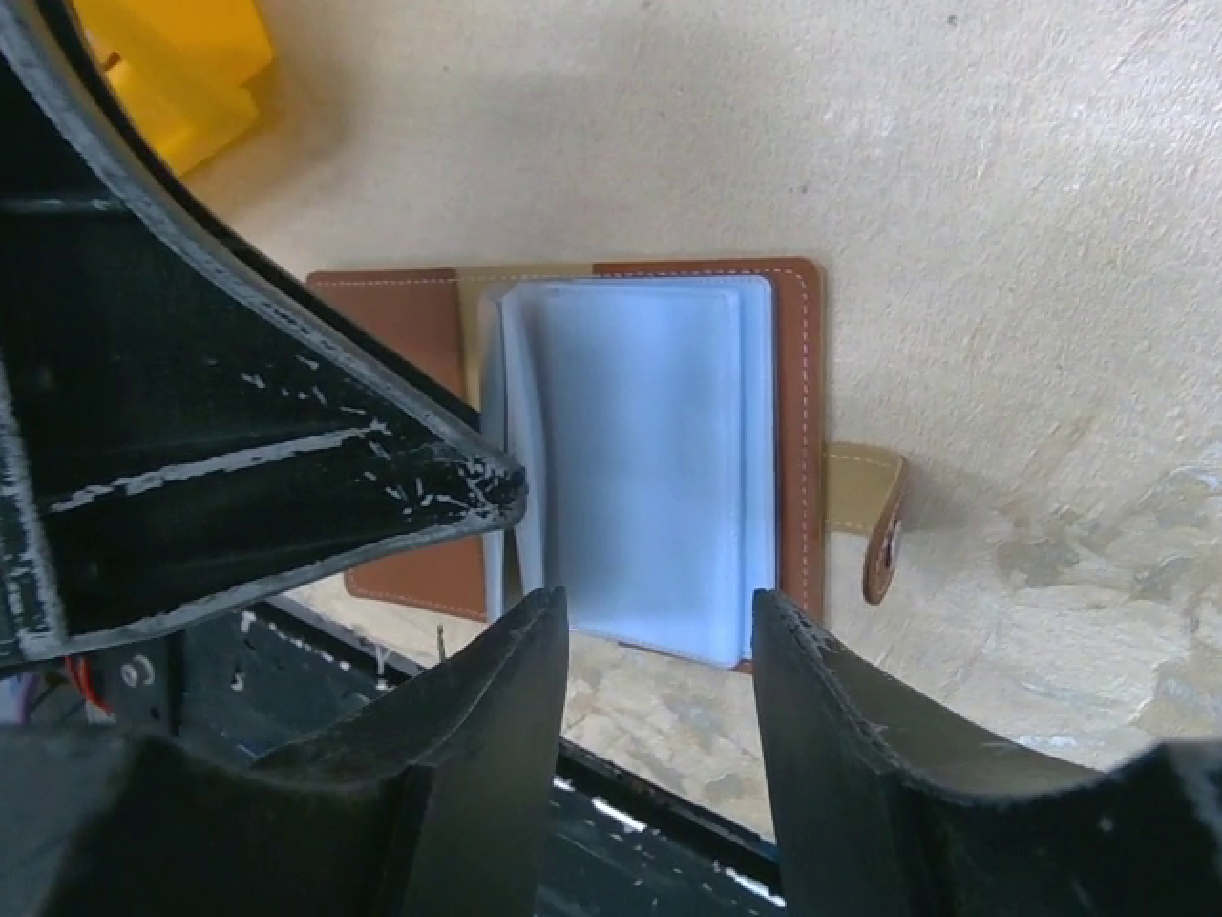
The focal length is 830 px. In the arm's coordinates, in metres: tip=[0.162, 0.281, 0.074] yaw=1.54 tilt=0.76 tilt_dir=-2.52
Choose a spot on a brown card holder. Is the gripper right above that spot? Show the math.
Brown card holder: at (411, 306)
Where the gripper would land: (777, 534)
Offset right in the image ≈ -0.116 m
Offset up in the image ≈ 0.050 m
Image right, in the arm's axes = (cos(yaw), sin(yaw)) = (cos(1.54), sin(1.54)) = (0.031, 1.000)
Image up, in the arm's axes = (-sin(yaw), cos(yaw)) = (-1.000, 0.031)
Move = offset right × image right + offset up × image up = -0.116 × (0.031, 1.000) + 0.050 × (-1.000, 0.031) = (-0.054, -0.114) m
New position = tip + move = (0.162, 0.281) + (-0.054, -0.114) = (0.108, 0.167) m
Distance to move = √((-0.054)² + (-0.114)²) = 0.126 m
Lined up (within 0.02 m)? 0.126 ≥ 0.02, so no
